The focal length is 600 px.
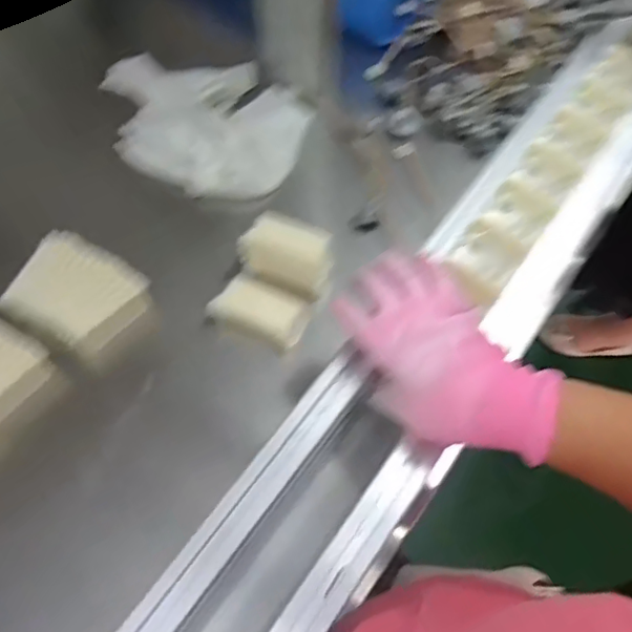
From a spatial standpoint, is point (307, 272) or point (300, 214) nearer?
point (307, 272)

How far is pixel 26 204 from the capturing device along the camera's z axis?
214.2cm

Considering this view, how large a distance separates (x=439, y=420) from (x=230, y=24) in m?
0.717

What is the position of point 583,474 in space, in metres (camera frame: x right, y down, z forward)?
(0.159, 0.094, 0.358)

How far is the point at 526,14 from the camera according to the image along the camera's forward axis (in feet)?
2.436

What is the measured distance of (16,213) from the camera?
84.37 inches

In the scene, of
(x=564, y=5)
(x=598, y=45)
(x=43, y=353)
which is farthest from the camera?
(x=564, y=5)

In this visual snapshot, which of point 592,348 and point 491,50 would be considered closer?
point 491,50

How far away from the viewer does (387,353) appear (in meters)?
0.407

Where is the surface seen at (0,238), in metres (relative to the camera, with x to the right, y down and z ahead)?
(-1.273, -0.311, 2.429)

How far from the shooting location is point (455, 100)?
0.697m

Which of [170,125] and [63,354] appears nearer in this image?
[63,354]

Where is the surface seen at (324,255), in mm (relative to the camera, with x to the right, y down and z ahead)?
(9, -59, 586)

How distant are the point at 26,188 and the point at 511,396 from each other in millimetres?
2147

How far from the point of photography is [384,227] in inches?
26.12

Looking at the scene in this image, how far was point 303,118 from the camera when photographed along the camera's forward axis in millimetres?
729

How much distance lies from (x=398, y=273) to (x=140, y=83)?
1.487 feet

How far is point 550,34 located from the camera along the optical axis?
748mm

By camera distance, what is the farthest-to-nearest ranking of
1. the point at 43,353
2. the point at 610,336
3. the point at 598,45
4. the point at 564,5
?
the point at 610,336, the point at 564,5, the point at 598,45, the point at 43,353

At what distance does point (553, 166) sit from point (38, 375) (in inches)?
19.76

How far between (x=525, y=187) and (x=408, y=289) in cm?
16.8

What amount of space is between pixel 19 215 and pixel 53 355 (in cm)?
182.7

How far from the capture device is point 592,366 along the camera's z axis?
4.894 feet
